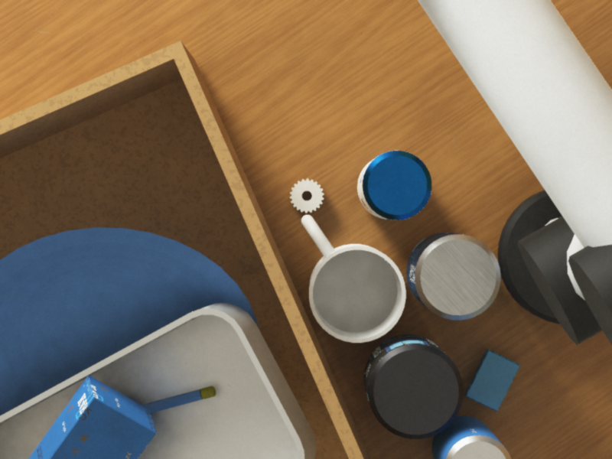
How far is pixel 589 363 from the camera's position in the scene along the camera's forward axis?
1468mm

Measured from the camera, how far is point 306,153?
1466 millimetres

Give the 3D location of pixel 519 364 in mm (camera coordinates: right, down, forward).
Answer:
(178, 113, 1468)

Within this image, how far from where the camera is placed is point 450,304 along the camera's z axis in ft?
4.42

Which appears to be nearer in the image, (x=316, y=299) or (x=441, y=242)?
(x=441, y=242)

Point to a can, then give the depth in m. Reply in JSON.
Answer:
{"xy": [454, 275], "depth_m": 1.345}

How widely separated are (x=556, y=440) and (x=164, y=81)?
0.44 m

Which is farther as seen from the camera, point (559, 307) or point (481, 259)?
point (481, 259)

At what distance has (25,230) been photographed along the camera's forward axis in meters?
1.46

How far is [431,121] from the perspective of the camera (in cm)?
146.6

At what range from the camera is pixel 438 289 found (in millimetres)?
1346

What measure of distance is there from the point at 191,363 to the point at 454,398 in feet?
0.67

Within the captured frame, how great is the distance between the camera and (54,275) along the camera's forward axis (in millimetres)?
1326

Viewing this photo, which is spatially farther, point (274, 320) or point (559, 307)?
point (274, 320)

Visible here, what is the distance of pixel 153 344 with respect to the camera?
1347mm

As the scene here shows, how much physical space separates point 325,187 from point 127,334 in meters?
0.22

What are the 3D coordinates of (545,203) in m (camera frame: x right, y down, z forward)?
(0.195, -0.021, 1.432)

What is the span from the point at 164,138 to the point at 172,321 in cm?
18.1
